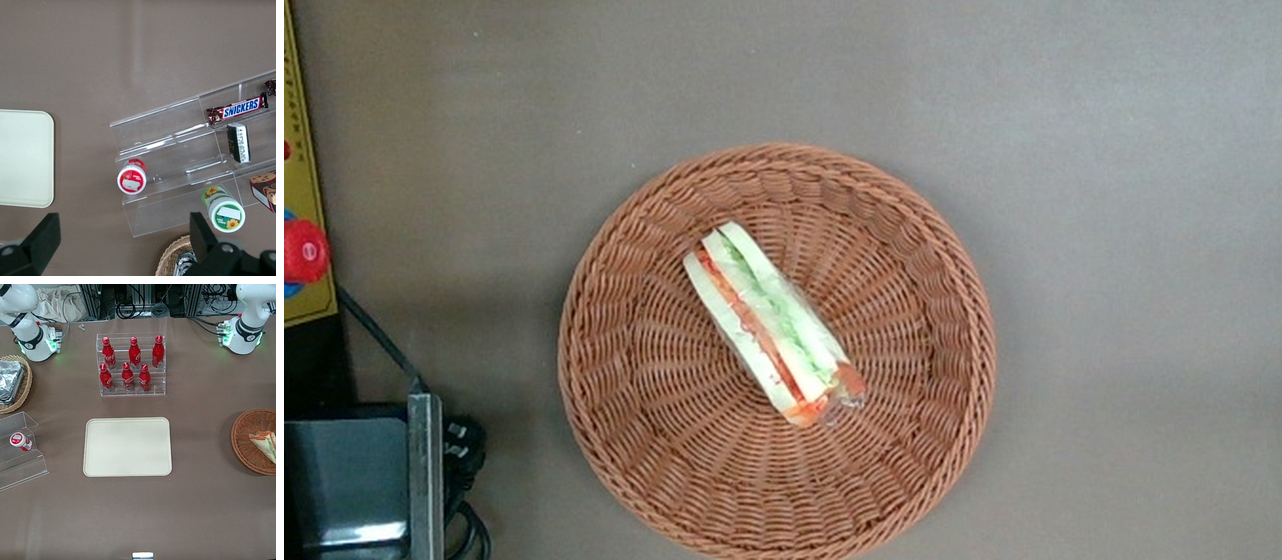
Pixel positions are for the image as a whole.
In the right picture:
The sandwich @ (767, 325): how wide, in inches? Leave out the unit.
2.0
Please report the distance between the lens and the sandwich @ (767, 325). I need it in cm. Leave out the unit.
44.0
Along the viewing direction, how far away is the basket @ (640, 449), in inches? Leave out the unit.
21.0
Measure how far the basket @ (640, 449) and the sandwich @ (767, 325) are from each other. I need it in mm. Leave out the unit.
162
